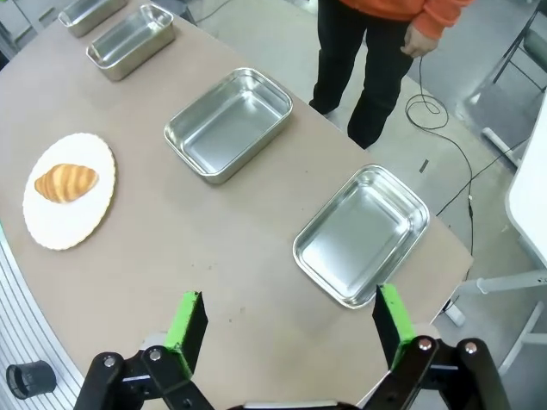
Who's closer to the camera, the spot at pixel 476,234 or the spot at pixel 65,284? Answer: The spot at pixel 65,284 is in front.
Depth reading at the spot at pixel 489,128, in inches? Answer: Looks like 57.7 inches.
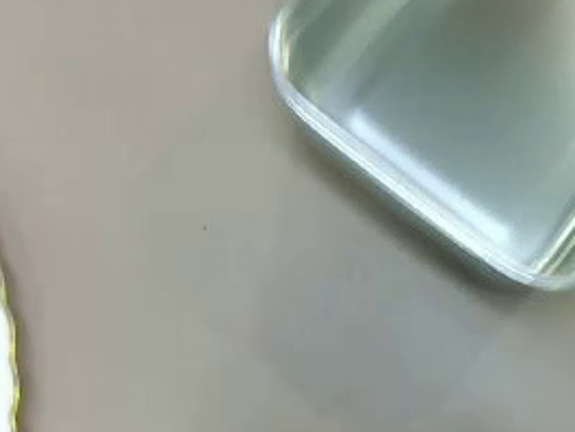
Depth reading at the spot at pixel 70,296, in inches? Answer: Looks like 10.7 inches.
